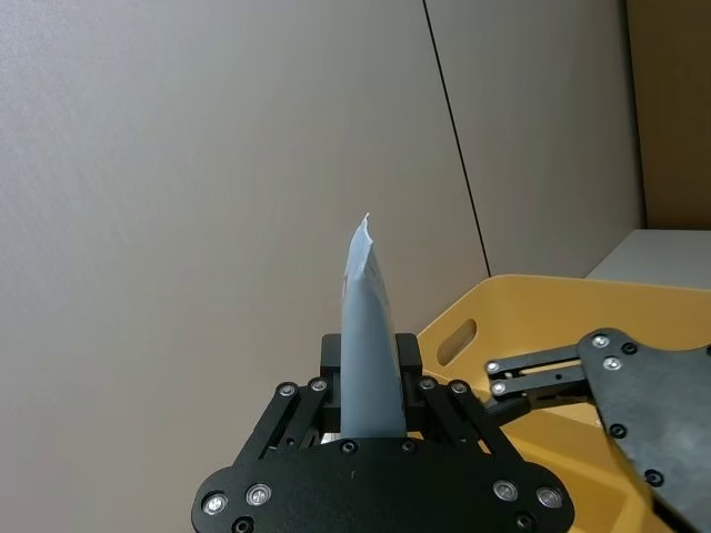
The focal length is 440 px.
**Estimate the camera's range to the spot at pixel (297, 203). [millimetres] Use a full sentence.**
In camera coordinates, the spot at pixel (297, 203) has a depth of 389 mm.

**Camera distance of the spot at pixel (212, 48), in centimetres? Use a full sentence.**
From the lens, the spot at pixel (212, 48) is about 33.2 cm away.

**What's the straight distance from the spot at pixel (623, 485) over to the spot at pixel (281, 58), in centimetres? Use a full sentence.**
The segment joining the spot at pixel (623, 485) and the spot at pixel (281, 58) has a length of 42.0 cm.

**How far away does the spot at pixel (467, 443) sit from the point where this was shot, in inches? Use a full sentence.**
Measured from the camera, the spot at pixel (467, 443) is 5.3 in away.

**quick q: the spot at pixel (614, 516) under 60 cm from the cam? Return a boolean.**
true

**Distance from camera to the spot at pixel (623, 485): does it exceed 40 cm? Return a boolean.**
false

